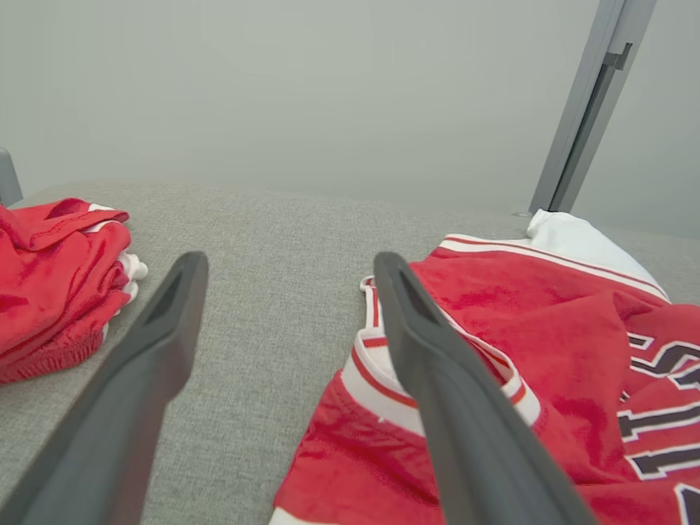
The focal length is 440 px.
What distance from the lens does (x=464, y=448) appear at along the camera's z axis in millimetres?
64

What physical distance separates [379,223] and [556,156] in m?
0.424

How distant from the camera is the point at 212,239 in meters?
0.332

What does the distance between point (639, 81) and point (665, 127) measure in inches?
3.18

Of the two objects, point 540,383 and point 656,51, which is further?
point 656,51

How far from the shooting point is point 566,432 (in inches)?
7.78

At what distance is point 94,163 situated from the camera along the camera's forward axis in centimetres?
74.1

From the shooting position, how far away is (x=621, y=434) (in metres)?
0.207

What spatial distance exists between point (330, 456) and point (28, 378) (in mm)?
157

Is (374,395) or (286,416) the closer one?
(374,395)

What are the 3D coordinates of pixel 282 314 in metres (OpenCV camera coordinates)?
(-0.041, 0.032, 0.265)

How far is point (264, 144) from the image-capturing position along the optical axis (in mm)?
696

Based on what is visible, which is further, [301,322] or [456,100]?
[456,100]

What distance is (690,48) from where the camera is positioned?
0.578 metres

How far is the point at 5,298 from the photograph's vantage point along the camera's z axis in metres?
0.191

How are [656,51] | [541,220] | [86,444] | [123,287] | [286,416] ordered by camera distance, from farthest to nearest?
[656,51]
[541,220]
[123,287]
[286,416]
[86,444]

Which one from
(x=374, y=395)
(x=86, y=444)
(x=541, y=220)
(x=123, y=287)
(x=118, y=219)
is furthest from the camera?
(x=541, y=220)

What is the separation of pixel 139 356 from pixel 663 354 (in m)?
0.262

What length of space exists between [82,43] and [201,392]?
67.9 centimetres

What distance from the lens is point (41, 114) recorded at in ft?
2.288

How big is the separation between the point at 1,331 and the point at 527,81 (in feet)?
2.155

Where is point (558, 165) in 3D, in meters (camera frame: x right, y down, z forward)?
(0.314, -0.148, 0.682)

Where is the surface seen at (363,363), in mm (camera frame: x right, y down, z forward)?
(5, 40, 177)
